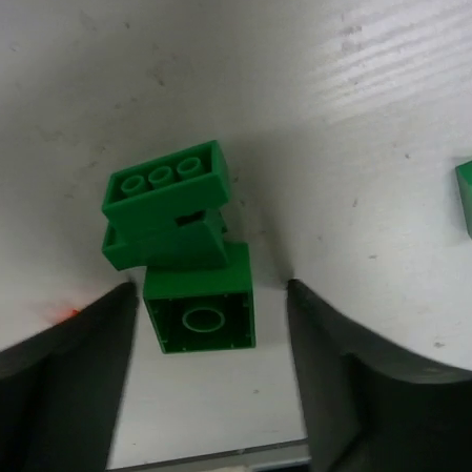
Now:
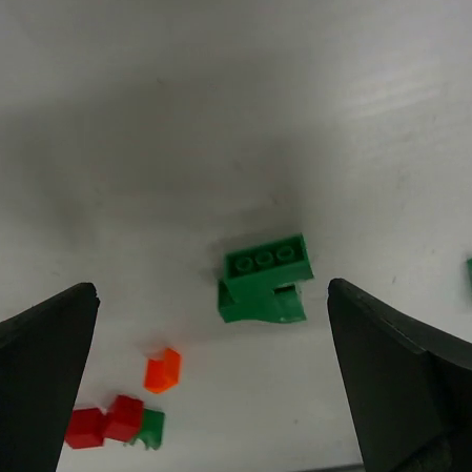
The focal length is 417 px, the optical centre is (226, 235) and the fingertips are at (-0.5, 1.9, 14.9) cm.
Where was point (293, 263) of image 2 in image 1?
[199, 179]
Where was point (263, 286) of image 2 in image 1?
[159, 215]
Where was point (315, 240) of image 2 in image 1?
[235, 145]
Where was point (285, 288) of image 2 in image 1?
[191, 217]
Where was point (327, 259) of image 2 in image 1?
[253, 173]
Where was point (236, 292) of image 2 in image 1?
[121, 224]
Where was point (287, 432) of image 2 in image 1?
[248, 404]
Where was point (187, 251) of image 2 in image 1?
[54, 170]
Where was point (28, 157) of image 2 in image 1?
out of view
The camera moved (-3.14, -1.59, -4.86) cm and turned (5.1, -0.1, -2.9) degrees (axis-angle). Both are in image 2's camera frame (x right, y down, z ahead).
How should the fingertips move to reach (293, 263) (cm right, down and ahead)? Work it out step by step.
In image 1: (199, 179)
Lens distortion: small
Without the rotation = (199, 179) rotated by (-5.1, 0.1, 2.9) degrees = (202, 215)
Disparity in x = 202 − 293 = -91 px
Pixels from centre = 202 − 226 = -24 px
Depth = (focal length × move right − pixels from centre × move ahead) / disparity = (417 × (-3.14) − (-24) × (-4.86)) / (-91) = (-1309.38 − 116.64) / (-91) = -1426.02 / (-91) = 15.7 cm
Right of the camera = (x − centre x) × depth / focal length = (293 − 226) × 15.7 / 417 = 2.5 cm
Down from the camera = (y − centre y) × depth / focal length = (263 − 235) × 15.7 / 417 = 1.1 cm
Offset = (right, down, depth) − fingertips = (2.5, 1.1, 15.7) − (-0.5, 1.9, 14.9) = (3.0, -0.8, 0.8) cm
Is that point where the fingertips would close? maybe
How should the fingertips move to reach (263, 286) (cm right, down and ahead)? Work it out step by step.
In image 1: (159, 215)
Lens distortion: small
Without the rotation = (159, 215) rotated by (-5.1, 0.1, 2.9) degrees = (160, 249)
Disparity in x = 160 − 263 = -103 px
Pixels from centre = 160 − 226 = -66 px
Depth = (focal length × move right − pixels from centre × move ahead) / disparity = (417 × (-3.14) − (-66) × (-4.86)) / (-103) = (-1309.38 − 320.76) / (-103) = -1630.14 / (-103) = 15.8 cm
Right of the camera = (x − centre x) × depth / focal length = (263 − 226) × 15.8 / 417 = 1.4 cm
Down from the camera = (y − centre y) × depth / focal length = (286 − 235) × 15.8 / 417 = 1.9 cm
Offset = (right, down, depth) − fingertips = (1.4, 1.9, 15.8) − (-0.5, 1.9, 14.9) = (1.9, 0.0, 0.9) cm
Is that point where the fingertips would close? maybe
